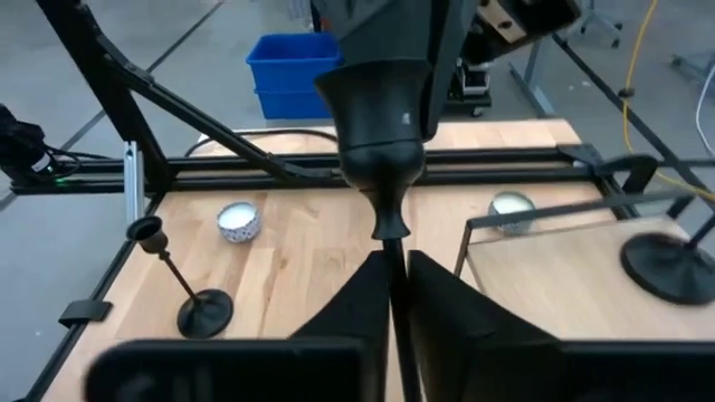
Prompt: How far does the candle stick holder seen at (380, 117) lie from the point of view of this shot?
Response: 9.3 centimetres

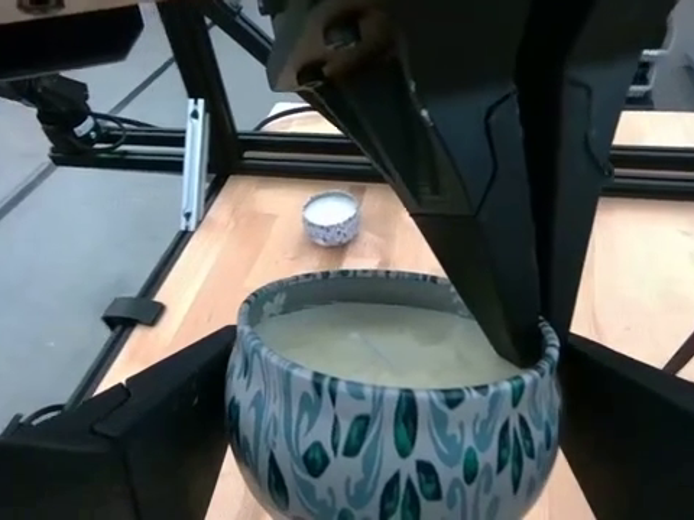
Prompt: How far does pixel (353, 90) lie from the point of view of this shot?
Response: 9.5 centimetres

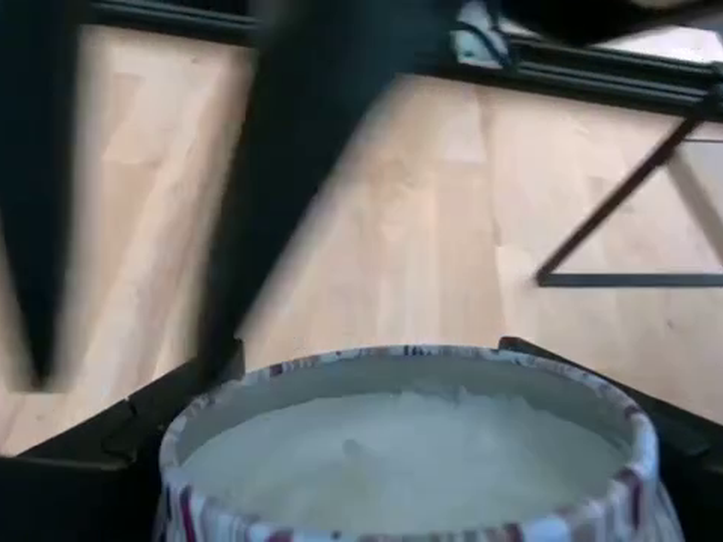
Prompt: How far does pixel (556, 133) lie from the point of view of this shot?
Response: 49.6 centimetres

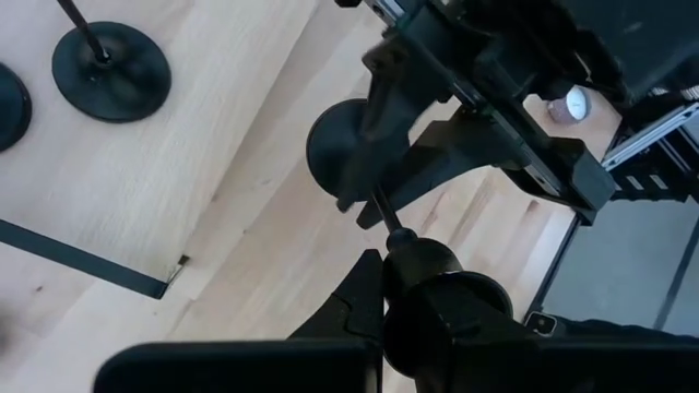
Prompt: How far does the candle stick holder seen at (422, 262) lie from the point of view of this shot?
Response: 9.1 centimetres

